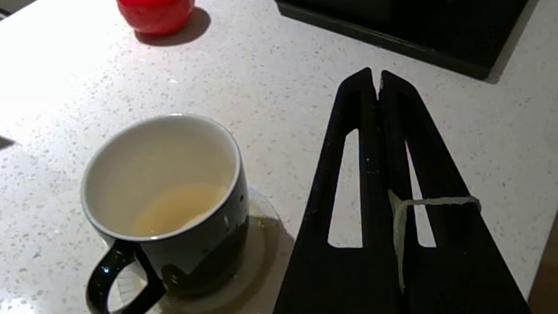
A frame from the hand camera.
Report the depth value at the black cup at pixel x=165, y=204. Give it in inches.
I'd say 12.8 inches.
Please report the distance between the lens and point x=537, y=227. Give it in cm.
The depth is 35.2 centimetres.
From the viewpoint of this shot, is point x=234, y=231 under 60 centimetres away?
Yep
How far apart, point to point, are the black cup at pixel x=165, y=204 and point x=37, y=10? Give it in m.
It comes to 0.390 metres.
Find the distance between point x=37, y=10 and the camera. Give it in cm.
The camera is 59.6 centimetres from point x=37, y=10.
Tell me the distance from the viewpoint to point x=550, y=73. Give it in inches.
17.8 inches, roughly.
